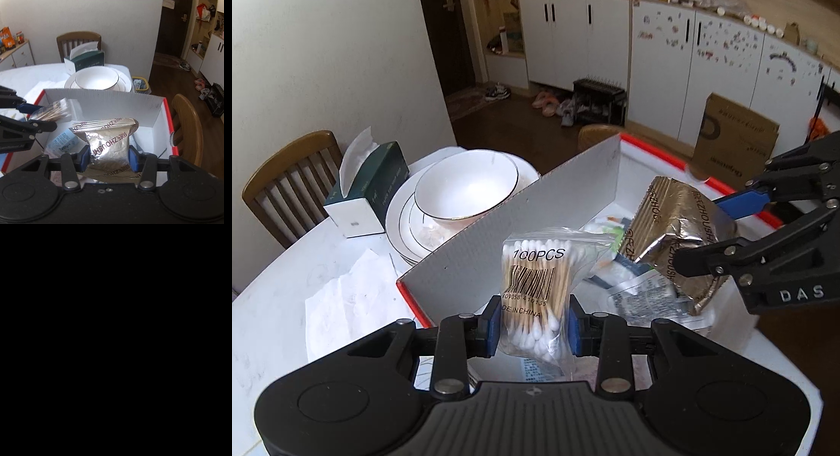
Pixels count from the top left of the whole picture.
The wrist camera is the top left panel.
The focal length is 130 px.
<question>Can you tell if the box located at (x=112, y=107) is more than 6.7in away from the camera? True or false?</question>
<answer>true</answer>
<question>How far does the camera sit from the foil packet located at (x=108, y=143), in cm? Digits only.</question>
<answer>13.2</answer>
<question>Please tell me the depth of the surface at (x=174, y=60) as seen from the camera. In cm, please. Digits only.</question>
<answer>243.0</answer>
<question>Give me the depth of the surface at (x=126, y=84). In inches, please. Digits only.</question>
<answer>15.2</answer>
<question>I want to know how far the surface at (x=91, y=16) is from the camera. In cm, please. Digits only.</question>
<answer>87.4</answer>
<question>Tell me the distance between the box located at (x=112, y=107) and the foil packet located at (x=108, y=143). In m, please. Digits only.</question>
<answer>0.164</answer>
